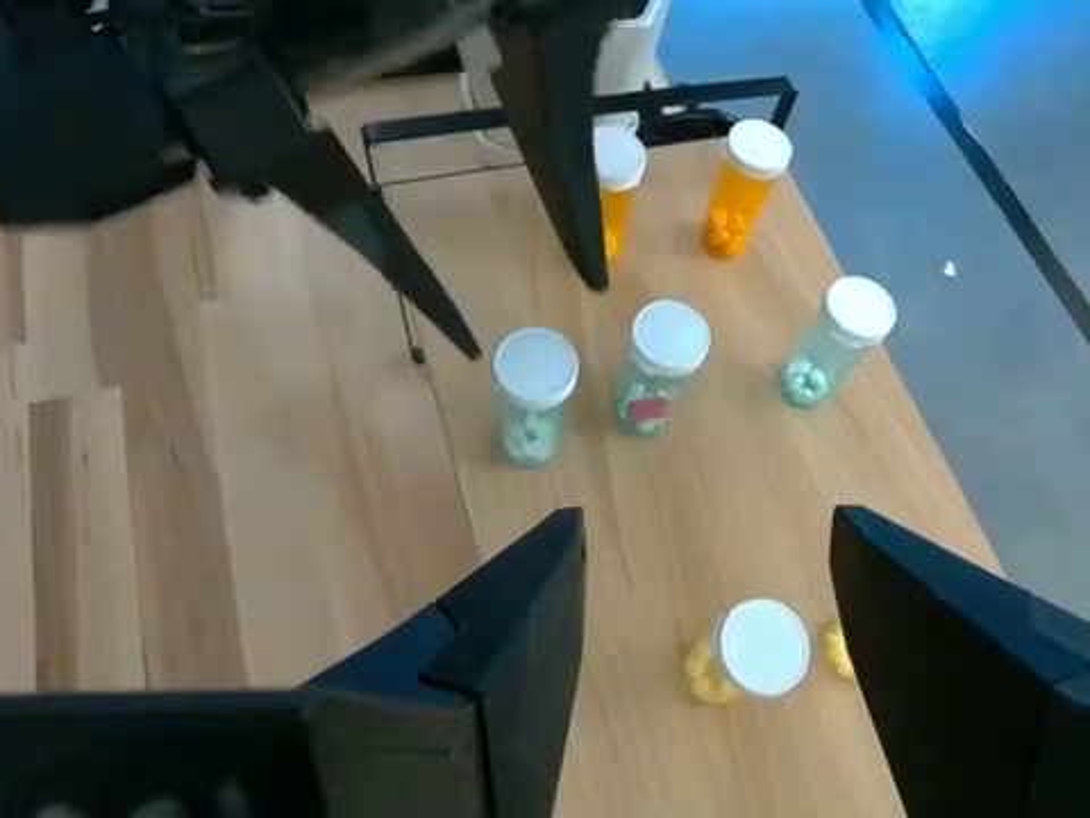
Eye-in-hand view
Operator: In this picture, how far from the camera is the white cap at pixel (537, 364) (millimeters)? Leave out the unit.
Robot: 233
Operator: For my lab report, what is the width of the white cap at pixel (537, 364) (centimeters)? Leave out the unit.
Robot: 2.6
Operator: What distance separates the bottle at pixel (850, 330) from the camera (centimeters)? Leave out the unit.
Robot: 26.5
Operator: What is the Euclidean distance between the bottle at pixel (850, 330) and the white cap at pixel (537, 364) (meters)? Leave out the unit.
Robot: 0.113
